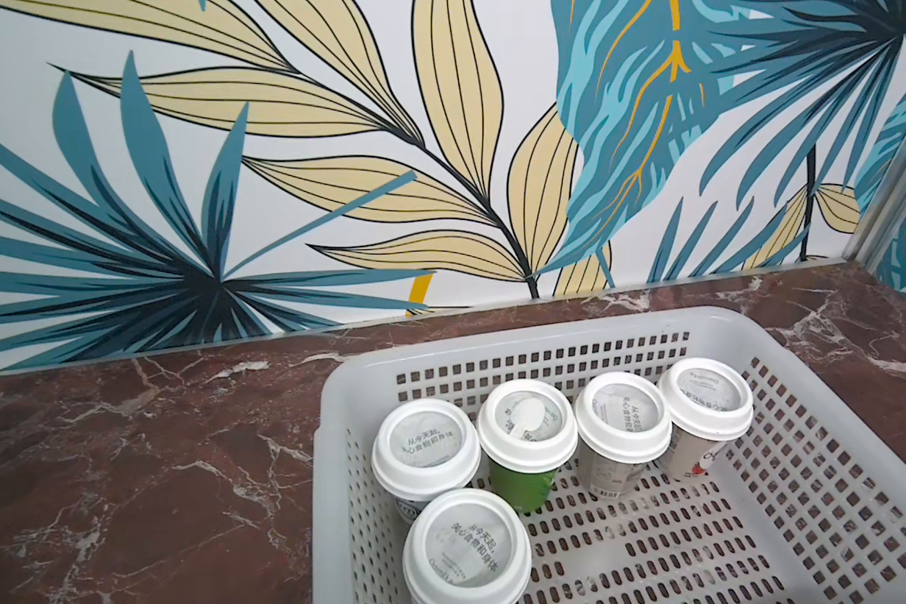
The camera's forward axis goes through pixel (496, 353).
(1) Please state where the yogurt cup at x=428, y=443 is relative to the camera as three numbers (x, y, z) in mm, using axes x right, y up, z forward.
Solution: -47, -55, 337
